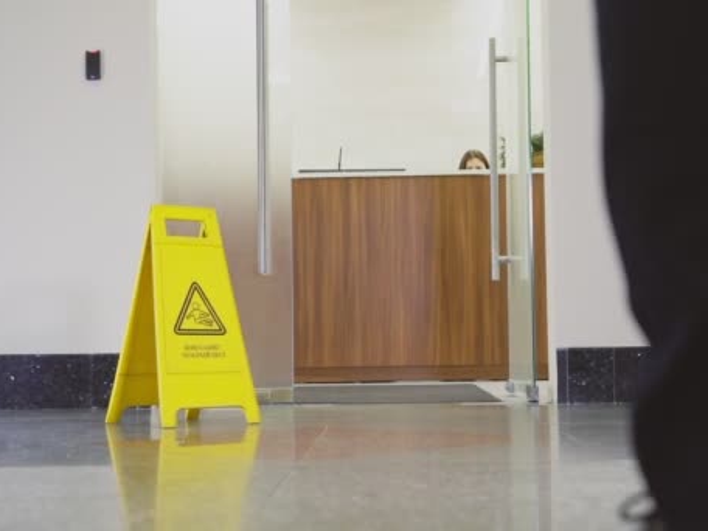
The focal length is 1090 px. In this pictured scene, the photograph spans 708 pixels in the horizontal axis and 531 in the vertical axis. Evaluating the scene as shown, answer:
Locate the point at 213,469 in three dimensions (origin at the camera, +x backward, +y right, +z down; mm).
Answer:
(-1923, -248, 361)

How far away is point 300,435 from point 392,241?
110 inches

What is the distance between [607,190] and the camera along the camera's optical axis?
60 centimetres

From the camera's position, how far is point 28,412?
11.4 feet

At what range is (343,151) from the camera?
7.50m

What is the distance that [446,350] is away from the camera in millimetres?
5254

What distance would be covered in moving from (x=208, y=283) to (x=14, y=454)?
1.00 metres

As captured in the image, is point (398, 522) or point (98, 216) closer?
point (398, 522)

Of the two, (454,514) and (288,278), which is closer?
(454,514)

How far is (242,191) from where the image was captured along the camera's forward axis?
401 centimetres

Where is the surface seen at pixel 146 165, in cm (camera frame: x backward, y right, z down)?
(-361, -69, -33)

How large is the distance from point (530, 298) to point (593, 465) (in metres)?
1.88

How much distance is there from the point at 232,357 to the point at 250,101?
1.30 meters

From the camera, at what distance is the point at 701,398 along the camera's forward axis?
554mm

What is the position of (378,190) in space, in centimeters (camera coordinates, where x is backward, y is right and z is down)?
(-537, 12, -37)

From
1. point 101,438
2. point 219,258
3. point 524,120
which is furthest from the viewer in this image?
point 524,120

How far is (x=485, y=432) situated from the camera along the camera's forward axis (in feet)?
8.58

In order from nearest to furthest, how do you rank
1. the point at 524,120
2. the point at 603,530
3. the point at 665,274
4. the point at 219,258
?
the point at 665,274 → the point at 603,530 → the point at 219,258 → the point at 524,120

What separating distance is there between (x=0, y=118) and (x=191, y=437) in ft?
5.14

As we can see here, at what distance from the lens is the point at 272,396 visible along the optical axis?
156 inches

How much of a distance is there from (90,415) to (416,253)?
7.77ft

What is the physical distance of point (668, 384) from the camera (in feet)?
1.83

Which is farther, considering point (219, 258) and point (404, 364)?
point (404, 364)
